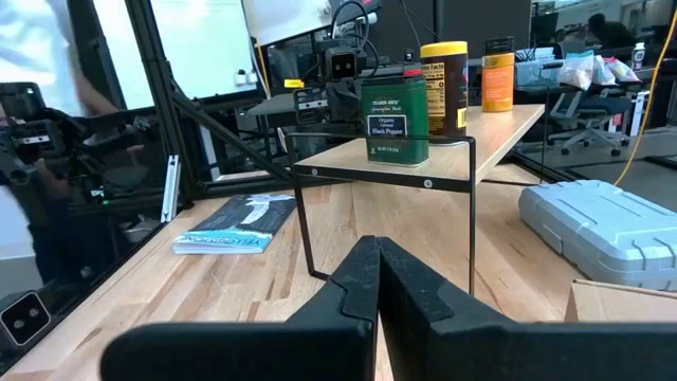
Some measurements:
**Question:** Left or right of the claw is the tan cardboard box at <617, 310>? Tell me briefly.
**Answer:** Right!

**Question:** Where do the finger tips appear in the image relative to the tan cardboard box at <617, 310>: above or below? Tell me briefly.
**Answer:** The finger tips appear above the tan cardboard box at <617, 310> in the image.

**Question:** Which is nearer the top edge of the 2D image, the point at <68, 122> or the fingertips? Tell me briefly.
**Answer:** The point at <68, 122> is nearer the top of the 2D image than the fingertips.

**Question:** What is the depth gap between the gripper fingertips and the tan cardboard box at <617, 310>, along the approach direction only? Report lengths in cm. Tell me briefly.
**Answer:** Estimated 11.1 cm.

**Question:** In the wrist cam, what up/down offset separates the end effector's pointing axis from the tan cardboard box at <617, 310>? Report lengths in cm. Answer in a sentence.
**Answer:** That's 11.6 cm down, gripper frame.

